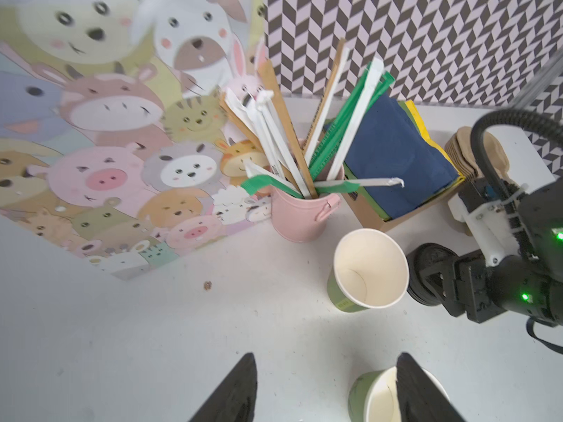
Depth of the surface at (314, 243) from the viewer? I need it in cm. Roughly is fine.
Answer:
38cm
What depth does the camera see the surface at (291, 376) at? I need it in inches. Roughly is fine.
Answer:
11in
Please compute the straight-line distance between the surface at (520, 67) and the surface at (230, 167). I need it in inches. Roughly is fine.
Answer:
30in
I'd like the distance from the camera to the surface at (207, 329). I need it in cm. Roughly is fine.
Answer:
32cm
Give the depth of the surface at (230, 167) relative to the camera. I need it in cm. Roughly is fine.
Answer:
28cm
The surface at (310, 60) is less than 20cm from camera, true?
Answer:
No
